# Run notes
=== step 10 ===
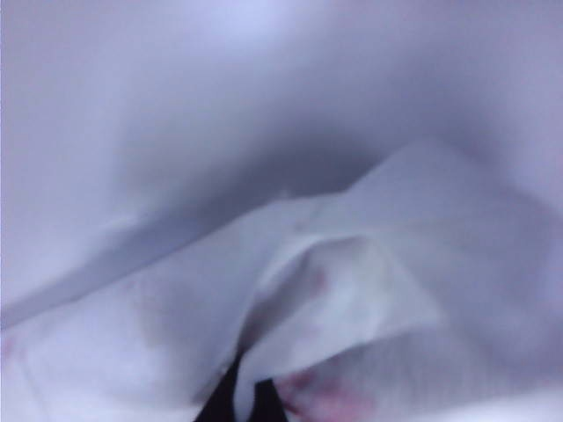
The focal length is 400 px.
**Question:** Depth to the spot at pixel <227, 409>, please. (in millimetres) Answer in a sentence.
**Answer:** The distance between the lens and the spot at pixel <227, 409> is 78 mm.

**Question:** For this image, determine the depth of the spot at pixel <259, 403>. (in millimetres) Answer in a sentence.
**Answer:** From the lens, the spot at pixel <259, 403> is about 79 mm away.

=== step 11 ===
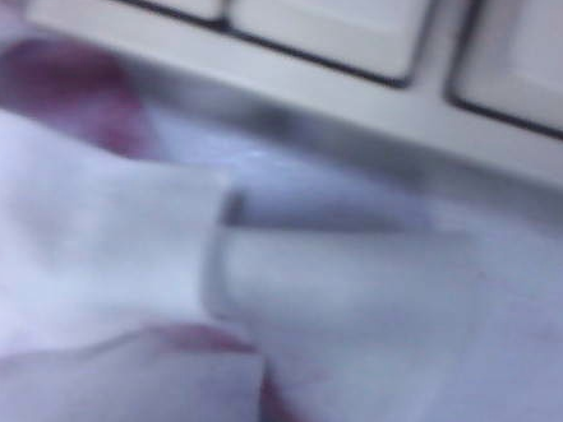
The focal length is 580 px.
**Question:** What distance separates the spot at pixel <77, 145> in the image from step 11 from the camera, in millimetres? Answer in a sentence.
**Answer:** The distance between the camera and the spot at pixel <77, 145> in the image from step 11 comes out to 103 mm.

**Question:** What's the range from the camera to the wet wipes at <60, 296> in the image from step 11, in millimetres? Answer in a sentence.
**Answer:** The distance between the camera and the wet wipes at <60, 296> in the image from step 11 comes out to 100 mm.

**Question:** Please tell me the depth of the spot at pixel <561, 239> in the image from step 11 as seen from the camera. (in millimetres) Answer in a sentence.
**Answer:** The range from the camera to the spot at pixel <561, 239> in the image from step 11 is 98 mm.

